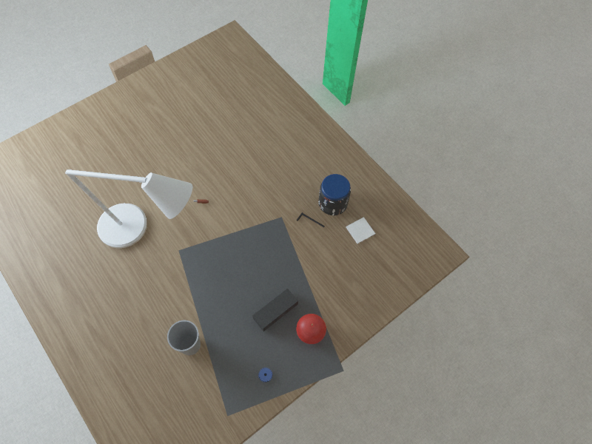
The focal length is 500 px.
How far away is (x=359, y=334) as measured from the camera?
1.32m

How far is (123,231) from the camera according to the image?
55.75 inches

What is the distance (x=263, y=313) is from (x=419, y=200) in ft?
3.98

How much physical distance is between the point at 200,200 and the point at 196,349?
0.44m

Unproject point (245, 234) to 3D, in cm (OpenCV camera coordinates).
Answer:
(-14.5, 3.7, 143.9)

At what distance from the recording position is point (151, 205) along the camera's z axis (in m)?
1.48

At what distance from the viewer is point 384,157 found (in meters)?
2.37

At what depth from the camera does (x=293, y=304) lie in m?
1.32

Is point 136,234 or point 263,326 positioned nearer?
point 263,326

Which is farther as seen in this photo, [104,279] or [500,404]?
[500,404]

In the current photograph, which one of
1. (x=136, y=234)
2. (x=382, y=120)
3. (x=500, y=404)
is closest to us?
(x=136, y=234)

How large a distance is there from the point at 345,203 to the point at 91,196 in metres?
0.68

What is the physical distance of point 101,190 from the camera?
58.81 inches

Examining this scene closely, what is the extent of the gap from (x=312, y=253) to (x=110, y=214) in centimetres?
56.6

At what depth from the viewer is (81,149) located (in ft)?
5.11

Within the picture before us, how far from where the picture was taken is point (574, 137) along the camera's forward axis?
2.45 meters

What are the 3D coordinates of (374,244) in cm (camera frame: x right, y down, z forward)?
(22.2, 6.4, 143.3)

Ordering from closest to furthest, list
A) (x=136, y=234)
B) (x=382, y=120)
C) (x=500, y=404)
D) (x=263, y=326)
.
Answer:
1. (x=263, y=326)
2. (x=136, y=234)
3. (x=500, y=404)
4. (x=382, y=120)

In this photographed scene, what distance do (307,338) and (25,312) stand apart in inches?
29.44

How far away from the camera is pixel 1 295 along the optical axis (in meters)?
2.04

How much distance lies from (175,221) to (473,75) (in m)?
1.88

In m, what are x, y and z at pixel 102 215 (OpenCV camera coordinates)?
(-0.553, -0.018, 1.437)
